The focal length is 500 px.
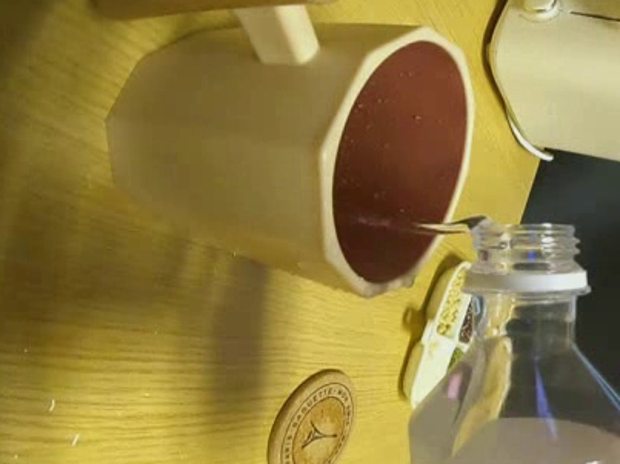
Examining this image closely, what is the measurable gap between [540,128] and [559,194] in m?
0.254

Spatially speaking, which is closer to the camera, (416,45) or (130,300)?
(416,45)

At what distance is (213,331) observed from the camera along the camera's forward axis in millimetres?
240

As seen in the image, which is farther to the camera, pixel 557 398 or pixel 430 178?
pixel 430 178

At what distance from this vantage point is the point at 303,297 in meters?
0.293

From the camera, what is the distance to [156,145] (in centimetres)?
14.8

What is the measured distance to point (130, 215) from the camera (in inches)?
7.84

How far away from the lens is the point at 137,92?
15.9 centimetres

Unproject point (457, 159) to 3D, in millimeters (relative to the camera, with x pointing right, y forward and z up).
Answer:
(49, 165, 29)

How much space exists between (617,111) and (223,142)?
1.290ft

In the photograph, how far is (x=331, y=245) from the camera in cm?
11.4

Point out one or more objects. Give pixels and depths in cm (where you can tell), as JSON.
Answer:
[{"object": "wooden table", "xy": [46, 344]}, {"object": "cream toaster", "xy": [591, 68], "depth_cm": 35.4}, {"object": "cream cup", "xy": [291, 151], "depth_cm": 11.0}, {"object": "small packet", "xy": [445, 326], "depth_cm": 42.2}, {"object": "round wooden coaster", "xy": [311, 427], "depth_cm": 29.7}]

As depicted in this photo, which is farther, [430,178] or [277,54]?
[430,178]

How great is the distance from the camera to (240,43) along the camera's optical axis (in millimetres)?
135

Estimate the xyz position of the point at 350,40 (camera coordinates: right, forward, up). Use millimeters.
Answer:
(6, 114, 52)

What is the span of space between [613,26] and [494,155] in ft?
0.673

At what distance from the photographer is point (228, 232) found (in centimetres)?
14.2

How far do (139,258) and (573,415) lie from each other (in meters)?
0.175
